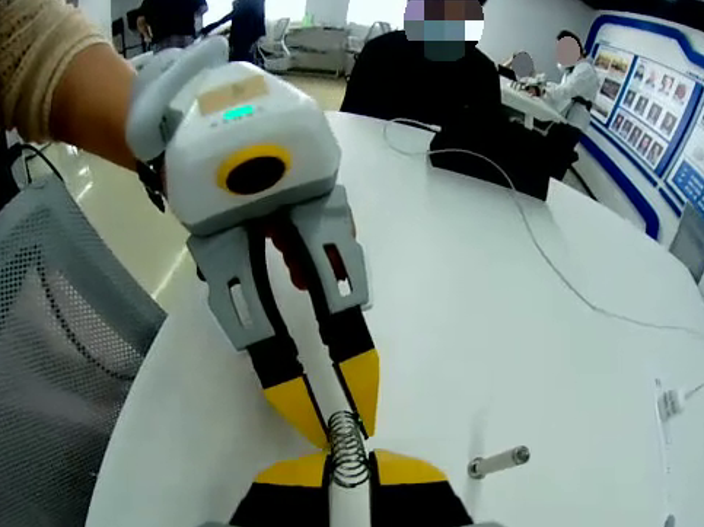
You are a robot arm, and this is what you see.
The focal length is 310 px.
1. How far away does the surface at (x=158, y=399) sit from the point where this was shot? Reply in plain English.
The depth of the surface at (x=158, y=399) is 17.9 cm.
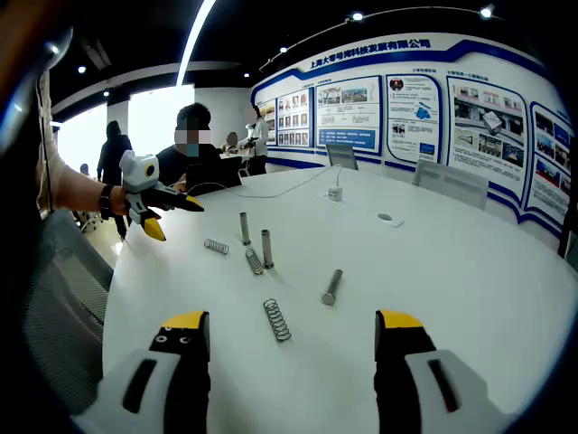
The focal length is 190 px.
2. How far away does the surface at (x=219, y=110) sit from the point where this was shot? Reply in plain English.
The depth of the surface at (x=219, y=110) is 378.4 cm.
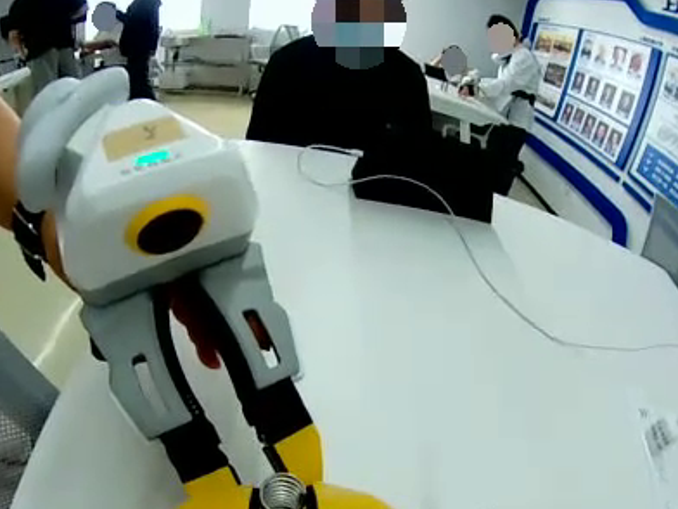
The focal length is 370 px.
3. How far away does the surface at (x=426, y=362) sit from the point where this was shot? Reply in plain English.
The depth of the surface at (x=426, y=362) is 29.3 cm.
